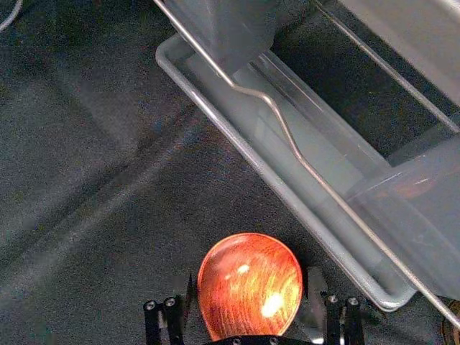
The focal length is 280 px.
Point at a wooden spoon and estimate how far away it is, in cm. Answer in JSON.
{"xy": [249, 276], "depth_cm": 16.8}
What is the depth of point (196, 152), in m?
0.209
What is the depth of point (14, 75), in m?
0.227
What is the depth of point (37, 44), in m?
0.233
